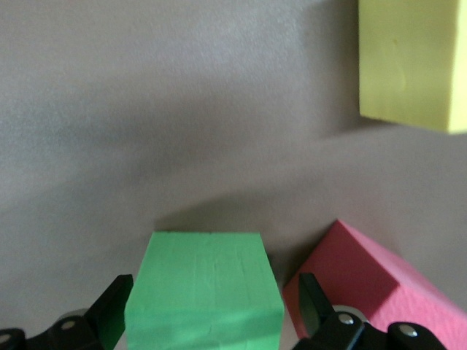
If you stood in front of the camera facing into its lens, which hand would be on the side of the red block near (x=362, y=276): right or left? left
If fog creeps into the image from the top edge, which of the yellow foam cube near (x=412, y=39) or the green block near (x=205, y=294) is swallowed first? the yellow foam cube
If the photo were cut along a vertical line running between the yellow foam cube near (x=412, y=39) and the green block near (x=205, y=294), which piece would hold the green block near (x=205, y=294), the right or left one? left
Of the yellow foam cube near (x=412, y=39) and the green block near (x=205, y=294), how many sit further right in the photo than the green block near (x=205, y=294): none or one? one
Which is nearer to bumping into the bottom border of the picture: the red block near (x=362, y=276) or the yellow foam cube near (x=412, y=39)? the red block
